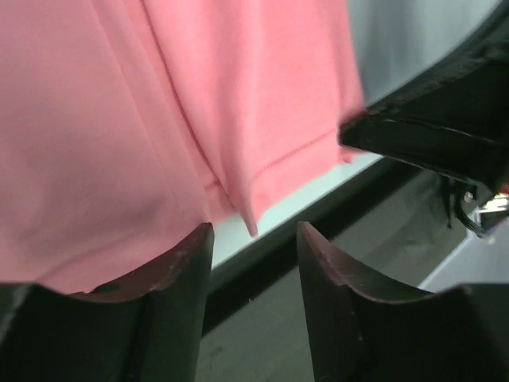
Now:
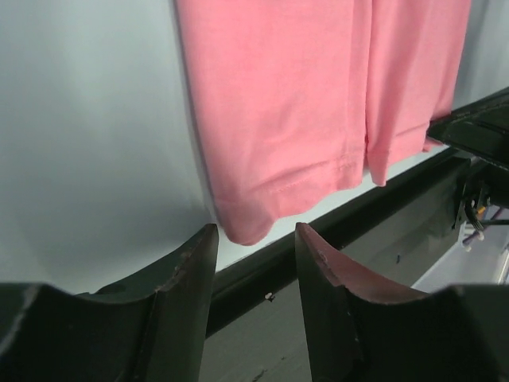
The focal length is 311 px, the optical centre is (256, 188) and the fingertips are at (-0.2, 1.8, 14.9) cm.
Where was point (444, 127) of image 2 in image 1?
[359, 131]
